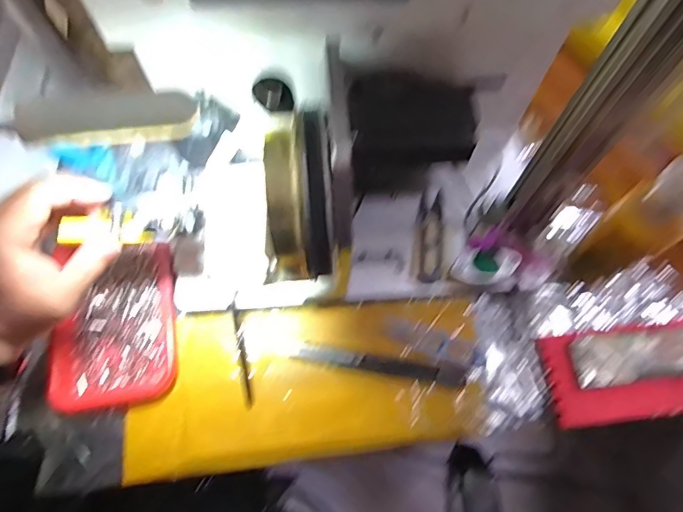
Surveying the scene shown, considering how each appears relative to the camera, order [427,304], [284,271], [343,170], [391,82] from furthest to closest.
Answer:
[427,304]
[391,82]
[284,271]
[343,170]

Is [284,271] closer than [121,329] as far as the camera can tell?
Yes

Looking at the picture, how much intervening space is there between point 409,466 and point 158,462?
0.919 feet

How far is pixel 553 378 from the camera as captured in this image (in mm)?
428

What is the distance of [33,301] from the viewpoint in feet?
1.103

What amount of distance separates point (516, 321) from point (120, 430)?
37.7 centimetres

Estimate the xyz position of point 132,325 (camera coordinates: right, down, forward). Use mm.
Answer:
(-195, 65, 444)

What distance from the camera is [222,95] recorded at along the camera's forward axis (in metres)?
0.433

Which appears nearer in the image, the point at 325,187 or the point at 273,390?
the point at 325,187

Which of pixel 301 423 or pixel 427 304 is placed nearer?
pixel 301 423

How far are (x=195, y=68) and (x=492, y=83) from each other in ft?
0.867

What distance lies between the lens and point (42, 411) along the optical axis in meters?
0.424

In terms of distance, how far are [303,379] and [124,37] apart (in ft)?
1.000

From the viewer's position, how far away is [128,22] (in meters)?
0.325

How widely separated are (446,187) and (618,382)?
23.5 cm

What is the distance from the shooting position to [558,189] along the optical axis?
15.72 inches

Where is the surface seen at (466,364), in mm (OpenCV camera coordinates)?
(114, 99, 433)

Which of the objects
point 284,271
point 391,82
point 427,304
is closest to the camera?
point 284,271

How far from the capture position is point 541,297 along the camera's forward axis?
466 mm

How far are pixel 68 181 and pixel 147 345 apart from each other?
0.168 metres

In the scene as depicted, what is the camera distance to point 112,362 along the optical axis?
0.431m

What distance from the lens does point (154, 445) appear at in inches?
16.05

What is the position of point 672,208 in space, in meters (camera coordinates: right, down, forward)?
(0.246, -0.036, 0.354)
